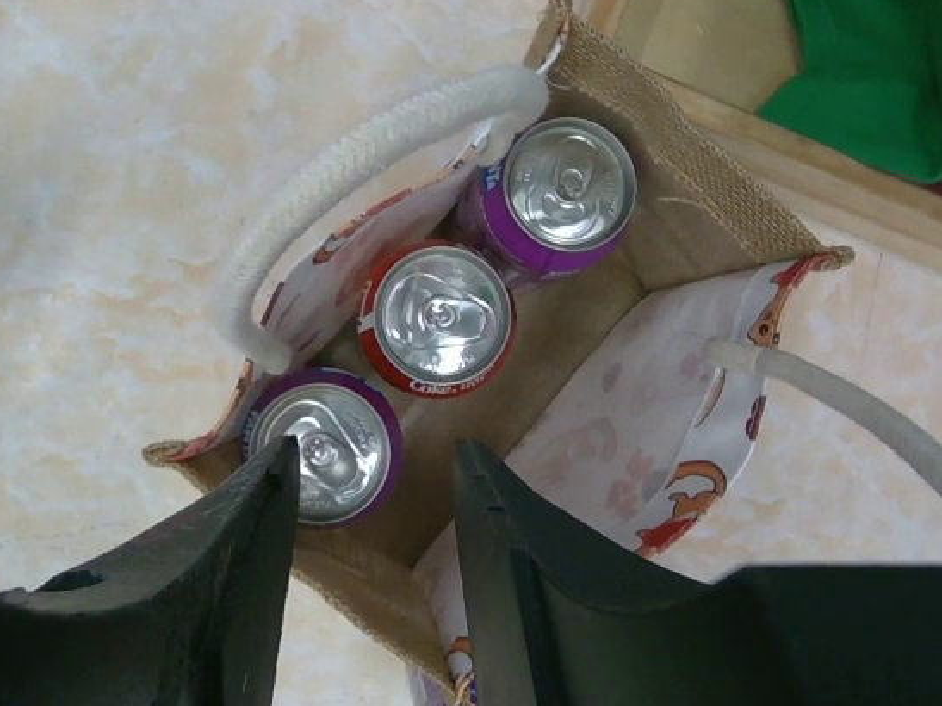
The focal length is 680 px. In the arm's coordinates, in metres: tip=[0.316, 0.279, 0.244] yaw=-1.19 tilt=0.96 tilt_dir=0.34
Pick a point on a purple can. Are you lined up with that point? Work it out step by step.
Purple can: pixel (347, 427)
Spot straight below the gripper: (365, 433)
Gap right in the picture ≈ -0.007 m
Gap up in the picture ≈ 0.002 m
Picture right, in the arm's axes = (cos(yaw), sin(yaw)) = (cos(-1.19), sin(-1.19)) = (0.372, -0.928)
Picture up, in the arm's axes = (-sin(yaw), cos(yaw)) = (0.928, 0.372)
Move = gap right × picture right + gap up × picture up = -0.007 × (0.372, -0.928) + 0.002 × (0.928, 0.372) = (-0.001, 0.007) m
Target = tip + move = (0.316, 0.279) + (-0.001, 0.007) = (0.315, 0.286) m
Distance to move = √((-0.001)² + 0.007²) = 0.007 m
Lined up (within 0.02 m)? 0.007 < 0.02, so yes
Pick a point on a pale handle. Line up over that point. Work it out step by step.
Pale handle: pixel (507, 92)
Spot straight below the gripper: (365, 433)
Gap right in the picture ≈ 0.027 m
Gap up in the picture ≈ 0.074 m
Picture right, in the arm's axes = (cos(yaw), sin(yaw)) = (cos(-1.19), sin(-1.19)) = (0.372, -0.928)
Picture up, in the arm's axes = (-sin(yaw), cos(yaw)) = (0.928, 0.372)
Move = gap right × picture right + gap up × picture up = 0.027 × (0.372, -0.928) + 0.074 × (0.928, 0.372) = (0.079, 0.002) m
Target = tip + move = (0.316, 0.279) + (0.079, 0.002) = (0.395, 0.281) m
Distance to move = √(0.079² + 0.002²) = 0.079 m
Lined up already (within 0.02 m)? 0.079 ≥ 0.02, so no
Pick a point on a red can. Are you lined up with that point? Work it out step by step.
Red can: pixel (434, 324)
Spot straight below the gripper: (365, 433)
Gap right in the picture ≈ 0.026 m
Gap up in the picture ≈ 0.041 m
Picture right, in the arm's axes = (cos(yaw), sin(yaw)) = (cos(-1.19), sin(-1.19)) = (0.372, -0.928)
Picture up, in the arm's axes = (-sin(yaw), cos(yaw)) = (0.928, 0.372)
Move = gap right × picture right + gap up × picture up = 0.026 × (0.372, -0.928) + 0.041 × (0.928, 0.372) = (0.048, -0.009) m
Target = tip + move = (0.316, 0.279) + (0.048, -0.009) = (0.364, 0.270) m
Distance to move = √(0.048² + (-0.009)²) = 0.049 m
Lined up (within 0.02 m)? 0.049 ≥ 0.02, so no
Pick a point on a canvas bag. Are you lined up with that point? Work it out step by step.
Canvas bag: pixel (706, 224)
Spot straight below the gripper: (365, 433)
Gap right in the picture ≈ 0.131 m
Gap up in the picture ≈ 0.081 m
Picture right, in the arm's axes = (cos(yaw), sin(yaw)) = (cos(-1.19), sin(-1.19)) = (0.372, -0.928)
Picture up, in the arm's axes = (-sin(yaw), cos(yaw)) = (0.928, 0.372)
Move = gap right × picture right + gap up × picture up = 0.131 × (0.372, -0.928) + 0.081 × (0.928, 0.372) = (0.124, -0.091) m
Target = tip + move = (0.316, 0.279) + (0.124, -0.091) = (0.440, 0.188) m
Distance to move = √(0.124² + (-0.091)²) = 0.154 m
Lined up (within 0.02 m)? 0.154 ≥ 0.02, so no
